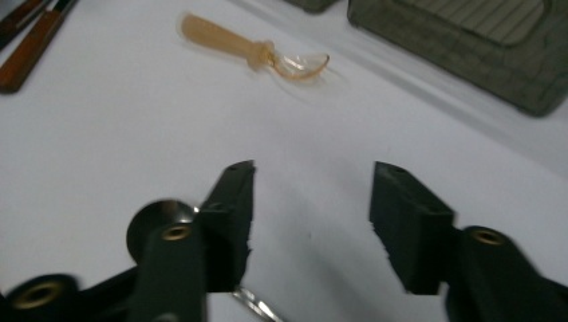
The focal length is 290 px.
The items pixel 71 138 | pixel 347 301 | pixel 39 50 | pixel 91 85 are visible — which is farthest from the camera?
pixel 39 50

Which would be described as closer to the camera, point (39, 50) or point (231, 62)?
point (231, 62)

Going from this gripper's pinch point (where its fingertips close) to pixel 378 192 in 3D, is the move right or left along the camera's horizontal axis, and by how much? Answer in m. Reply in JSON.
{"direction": "right", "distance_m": 0.021}

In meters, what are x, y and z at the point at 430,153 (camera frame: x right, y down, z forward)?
(0.083, -0.004, 0.163)

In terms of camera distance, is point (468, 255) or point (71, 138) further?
point (71, 138)

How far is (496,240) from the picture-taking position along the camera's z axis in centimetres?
6.5

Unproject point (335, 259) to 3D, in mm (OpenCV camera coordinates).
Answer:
(24, 46, 136)

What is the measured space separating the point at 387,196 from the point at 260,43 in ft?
0.53

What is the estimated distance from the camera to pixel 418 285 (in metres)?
0.07

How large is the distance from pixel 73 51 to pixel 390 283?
292 mm

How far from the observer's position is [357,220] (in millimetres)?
146

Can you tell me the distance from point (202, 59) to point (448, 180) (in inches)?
7.31

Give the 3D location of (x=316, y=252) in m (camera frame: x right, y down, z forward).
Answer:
(0.016, 0.044, 0.139)

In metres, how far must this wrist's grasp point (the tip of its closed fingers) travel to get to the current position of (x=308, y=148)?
0.06

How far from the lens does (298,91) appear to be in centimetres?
19.6

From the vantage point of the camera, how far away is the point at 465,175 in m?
0.15

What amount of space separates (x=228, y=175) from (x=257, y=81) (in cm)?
12.9

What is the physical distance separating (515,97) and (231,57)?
0.19m

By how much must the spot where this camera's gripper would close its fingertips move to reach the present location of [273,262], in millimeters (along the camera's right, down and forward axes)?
(-13, 41, 25)

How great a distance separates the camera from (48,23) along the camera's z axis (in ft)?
0.83

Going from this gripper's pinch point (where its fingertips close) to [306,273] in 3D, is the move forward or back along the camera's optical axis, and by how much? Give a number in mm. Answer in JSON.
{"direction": "forward", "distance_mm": 22}

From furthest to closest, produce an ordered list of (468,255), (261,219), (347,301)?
(261,219)
(347,301)
(468,255)

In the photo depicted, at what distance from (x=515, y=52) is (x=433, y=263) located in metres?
0.15

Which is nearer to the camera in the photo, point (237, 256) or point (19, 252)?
point (237, 256)

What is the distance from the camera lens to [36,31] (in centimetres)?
24.6

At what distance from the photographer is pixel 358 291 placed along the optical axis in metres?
0.13

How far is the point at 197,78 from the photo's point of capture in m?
0.21
